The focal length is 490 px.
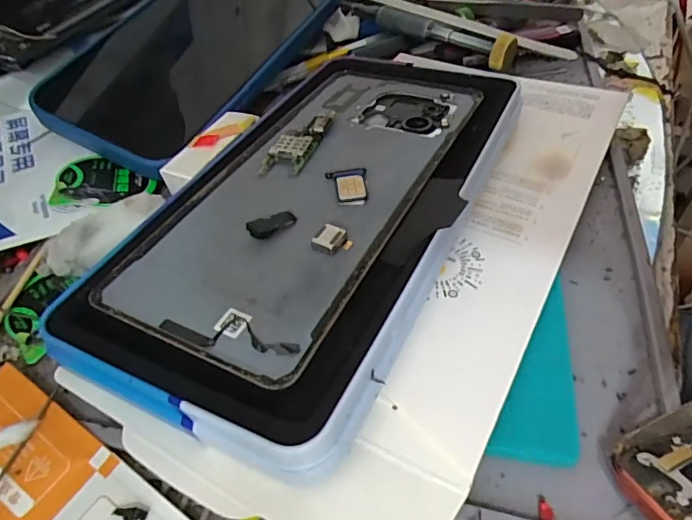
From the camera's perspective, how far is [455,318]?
14.4cm

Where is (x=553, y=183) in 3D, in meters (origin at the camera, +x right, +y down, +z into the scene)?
(0.079, -0.029, 0.186)

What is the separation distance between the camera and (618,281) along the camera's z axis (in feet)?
0.533

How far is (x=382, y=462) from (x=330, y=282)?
0.168 feet

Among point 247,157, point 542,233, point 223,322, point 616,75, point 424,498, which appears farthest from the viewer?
point 616,75

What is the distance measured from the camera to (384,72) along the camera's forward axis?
23.4 centimetres

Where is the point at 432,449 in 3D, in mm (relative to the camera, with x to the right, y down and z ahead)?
(21, 46, 118)

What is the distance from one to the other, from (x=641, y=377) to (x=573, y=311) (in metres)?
0.026

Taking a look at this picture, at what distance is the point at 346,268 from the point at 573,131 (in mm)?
131

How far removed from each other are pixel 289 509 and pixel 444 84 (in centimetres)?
18.5

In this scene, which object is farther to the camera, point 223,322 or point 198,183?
point 198,183

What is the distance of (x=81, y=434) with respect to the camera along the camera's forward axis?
13.4 cm

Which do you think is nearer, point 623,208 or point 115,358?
point 115,358

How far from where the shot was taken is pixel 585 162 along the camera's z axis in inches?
7.60

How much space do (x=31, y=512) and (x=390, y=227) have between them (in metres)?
0.123

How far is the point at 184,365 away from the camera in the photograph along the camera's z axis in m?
0.127

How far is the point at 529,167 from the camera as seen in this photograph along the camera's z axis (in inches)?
7.60

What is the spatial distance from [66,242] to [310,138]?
9.6 cm

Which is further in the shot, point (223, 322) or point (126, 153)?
point (126, 153)

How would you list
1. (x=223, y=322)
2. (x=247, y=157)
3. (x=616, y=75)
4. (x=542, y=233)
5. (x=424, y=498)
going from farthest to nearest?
(x=616, y=75) > (x=247, y=157) > (x=542, y=233) > (x=223, y=322) > (x=424, y=498)

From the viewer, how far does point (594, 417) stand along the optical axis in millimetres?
132

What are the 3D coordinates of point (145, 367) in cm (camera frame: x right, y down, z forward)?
(-5.2, 2.8, 12.6)

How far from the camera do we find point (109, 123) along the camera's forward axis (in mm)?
371
